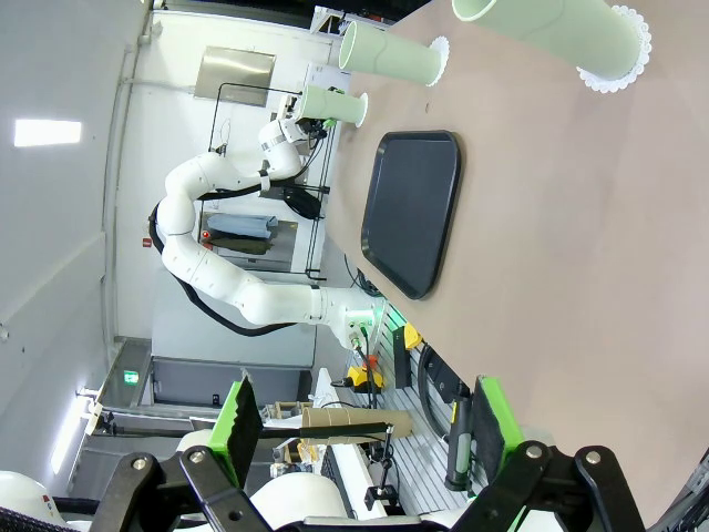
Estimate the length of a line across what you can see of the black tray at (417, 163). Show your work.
Actual size ≈ 26.4 cm
Opposite edges: (394, 283), (424, 132)
Size in the image = sqrt((424 - 394)^2 + (283 - 132)^2) = 154 px
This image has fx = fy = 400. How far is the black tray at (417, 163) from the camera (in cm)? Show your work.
Distance from the camera = focal length * actual size / size in the image = 400 * 26.4 / 154 = 68.6 cm
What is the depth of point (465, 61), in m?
0.533
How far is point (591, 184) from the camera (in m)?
0.322
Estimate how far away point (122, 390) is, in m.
3.988
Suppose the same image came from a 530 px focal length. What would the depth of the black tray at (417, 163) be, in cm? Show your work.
Distance from the camera = focal length * actual size / size in the image = 530 * 26.4 / 154 = 90.9 cm
